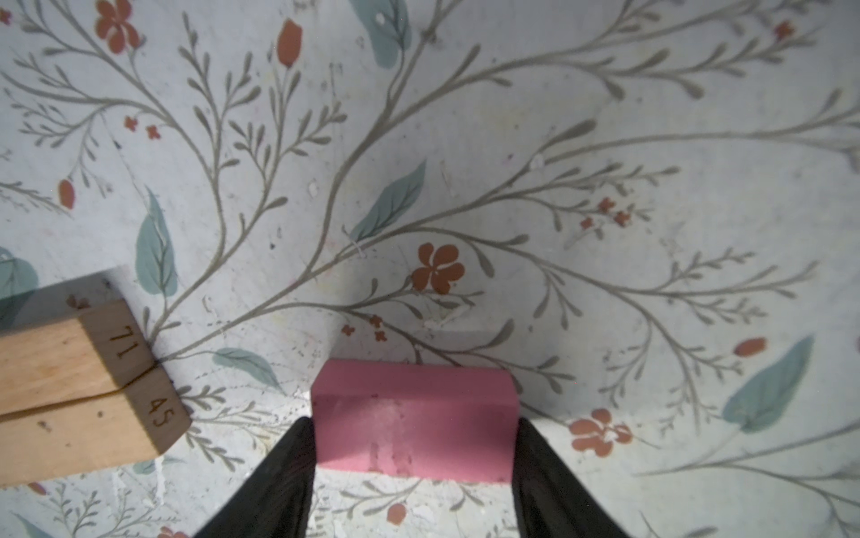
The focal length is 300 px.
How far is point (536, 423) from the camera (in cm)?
10.2
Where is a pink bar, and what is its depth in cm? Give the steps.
Position in the image: (422, 421)
Edges: (313, 414), (517, 427)
Size in pixels = √((517 − 313)² + (427 − 414)²) = 204 px
True size ≈ 6.0 cm
Distance from the camera = focal length × true size ÷ size in pixels = 300 × 6.0 ÷ 204 = 8.8 cm
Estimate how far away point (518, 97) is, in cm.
7.7
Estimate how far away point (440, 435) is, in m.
0.088
